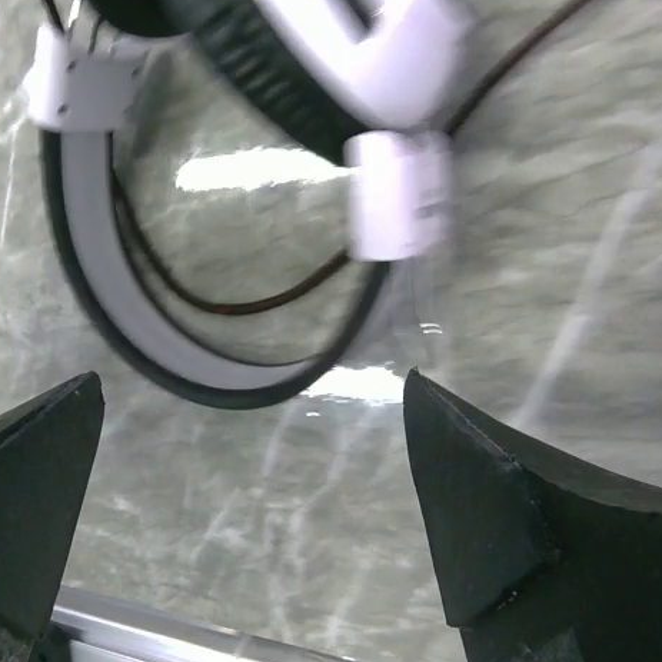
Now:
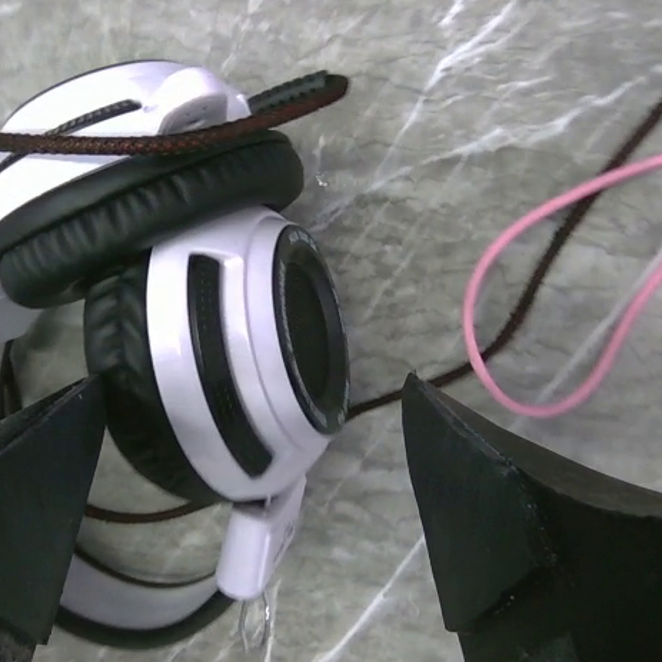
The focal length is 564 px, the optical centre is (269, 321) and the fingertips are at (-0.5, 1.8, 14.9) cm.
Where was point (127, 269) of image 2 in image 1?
out of view
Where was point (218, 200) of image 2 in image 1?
out of view
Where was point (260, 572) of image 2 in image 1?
[408, 226]
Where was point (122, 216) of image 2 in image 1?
out of view
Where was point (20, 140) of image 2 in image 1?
out of view
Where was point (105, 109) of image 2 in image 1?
out of view
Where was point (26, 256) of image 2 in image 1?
out of view
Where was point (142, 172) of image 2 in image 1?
out of view
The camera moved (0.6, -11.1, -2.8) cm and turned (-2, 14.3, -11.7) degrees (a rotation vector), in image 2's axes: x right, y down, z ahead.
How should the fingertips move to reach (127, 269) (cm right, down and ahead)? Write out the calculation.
Same point in image 1: out of view, so can't triangulate
Estimated depth ≈ 15.1 cm
Right of the camera = (x − centre x) × depth ÷ focal length = (127 − 269) × 15.1 ÷ 564 = -3.8 cm
Down from the camera = (y − centre y) × depth ÷ focal length = (269 − 321) × 15.1 ÷ 564 = -1.4 cm
From the fingertips = (right, down, depth) − fingertips = (-3.8, -1.4, 15.1) − (-0.5, 1.8, 14.9) = (-3.3, -3.2, 0.2) cm
Between the fingers? no
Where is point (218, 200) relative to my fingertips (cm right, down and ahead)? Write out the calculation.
Same point in image 1: out of view, so can't triangulate
Estimated depth ≈ 14.7 cm
Right of the camera = (x − centre x) × depth ÷ focal length = (218 − 269) × 14.7 ÷ 564 = -1.3 cm
Down from the camera = (y − centre y) × depth ÷ focal length = (200 − 321) × 14.7 ÷ 564 = -3.2 cm
From the fingertips = (right, down, depth) − fingertips = (-1.3, -3.2, 14.7) − (-0.5, 1.8, 14.9) = (-0.8, -5.0, -0.2) cm
Between the fingers? no
